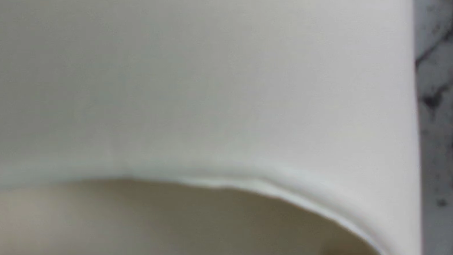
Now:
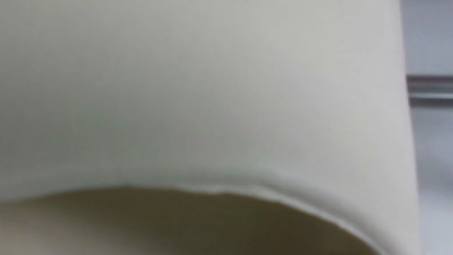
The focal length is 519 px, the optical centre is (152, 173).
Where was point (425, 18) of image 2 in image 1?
out of view
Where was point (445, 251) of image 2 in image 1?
out of view
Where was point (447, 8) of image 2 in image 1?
out of view
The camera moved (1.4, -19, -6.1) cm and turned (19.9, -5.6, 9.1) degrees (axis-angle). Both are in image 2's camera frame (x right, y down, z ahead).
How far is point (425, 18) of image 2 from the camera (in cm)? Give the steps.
In image 1: out of view, so can't triangulate
Depth by eye ≈ 23.3 cm
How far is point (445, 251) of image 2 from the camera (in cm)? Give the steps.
In image 1: out of view, so can't triangulate
Depth by eye ≈ 21.6 cm
